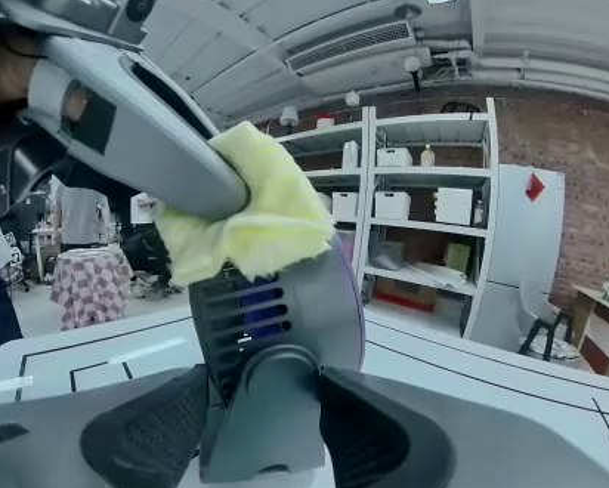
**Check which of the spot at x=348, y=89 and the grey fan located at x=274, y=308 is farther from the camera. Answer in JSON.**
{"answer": "spot at x=348, y=89"}

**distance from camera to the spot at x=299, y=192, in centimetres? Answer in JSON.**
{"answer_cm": 11.0}

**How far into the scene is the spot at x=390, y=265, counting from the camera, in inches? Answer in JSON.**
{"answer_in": 74.3}

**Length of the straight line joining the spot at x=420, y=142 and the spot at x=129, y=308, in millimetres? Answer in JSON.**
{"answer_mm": 3489}

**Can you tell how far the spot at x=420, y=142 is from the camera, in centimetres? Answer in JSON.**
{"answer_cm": 216.4}

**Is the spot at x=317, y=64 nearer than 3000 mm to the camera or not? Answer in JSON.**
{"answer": true}

